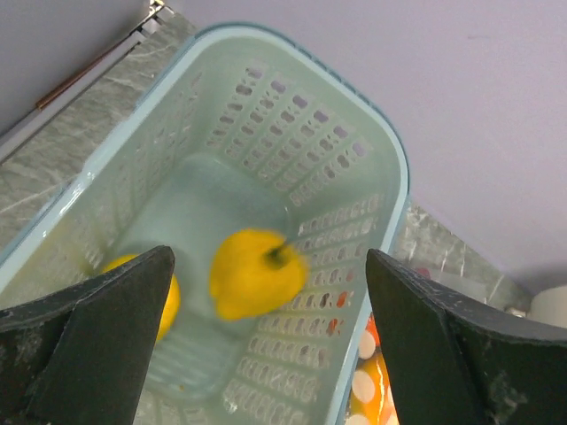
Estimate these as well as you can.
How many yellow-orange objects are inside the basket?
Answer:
Two of them
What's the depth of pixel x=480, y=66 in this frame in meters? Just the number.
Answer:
0.32
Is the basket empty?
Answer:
No, there are things inside the basket.
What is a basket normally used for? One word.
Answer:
Storage
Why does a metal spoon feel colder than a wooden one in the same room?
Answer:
Metal conducts heat away from your hand faster than wood does.
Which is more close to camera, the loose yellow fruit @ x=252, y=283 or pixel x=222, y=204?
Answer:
loose yellow fruit @ x=252, y=283
